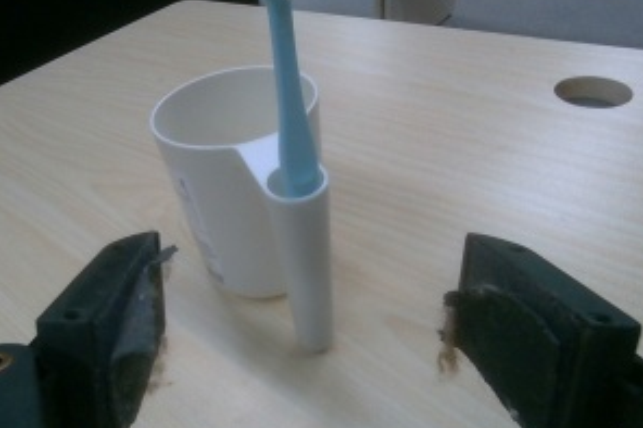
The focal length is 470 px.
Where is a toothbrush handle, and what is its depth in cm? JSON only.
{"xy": [296, 144], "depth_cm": 14.3}
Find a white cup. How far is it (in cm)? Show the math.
Location: (227, 94)
Edge pixels: (209, 74), (318, 351)
Apparent span = sqrt((318 - 209)^2 + (351 - 74)^2) = 298 px
True span: about 14.4 cm
Distance = focal length * true span / apparent span = 470 * 14.4 / 298 = 22.7 cm
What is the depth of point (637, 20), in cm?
137.3
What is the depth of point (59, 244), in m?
0.308
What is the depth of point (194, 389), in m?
0.218
